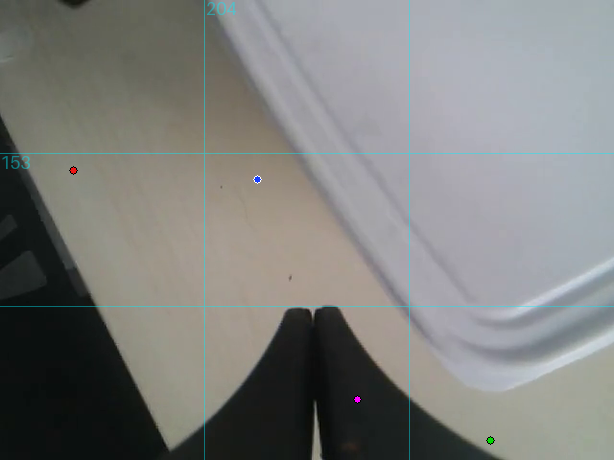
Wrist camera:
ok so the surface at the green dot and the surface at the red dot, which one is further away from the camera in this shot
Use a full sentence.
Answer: Of the pair the surface at the green dot and the surface at the red dot, the one farther out is the surface at the red dot.
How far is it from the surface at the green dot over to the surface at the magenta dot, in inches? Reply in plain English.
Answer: Straight-line distance, the surface at the green dot to the surface at the magenta dot: 5.2 inches.
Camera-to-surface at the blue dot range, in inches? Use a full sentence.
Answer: In this image, the depth of the surface at the blue dot is roughly 8.6 inches.
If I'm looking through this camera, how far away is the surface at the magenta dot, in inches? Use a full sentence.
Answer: From where the picture was taken, the surface at the magenta dot is about 3.0 inches away.
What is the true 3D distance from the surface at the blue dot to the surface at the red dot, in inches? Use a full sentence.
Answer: Measured point to point, the surface at the blue dot and the surface at the red dot are 4.1 inches apart.
